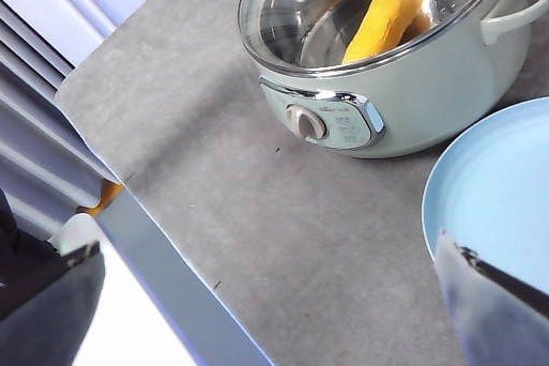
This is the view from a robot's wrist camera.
<question>If the photo is revealed on screen with an upward wipe, which of the lid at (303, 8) or the round knob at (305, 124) shows up first?</question>
<answer>the round knob</answer>
<question>Which direction, left or right, would you tug the plate at (517, 189) to get it nearer the middle of the image?</question>
<answer>left</answer>
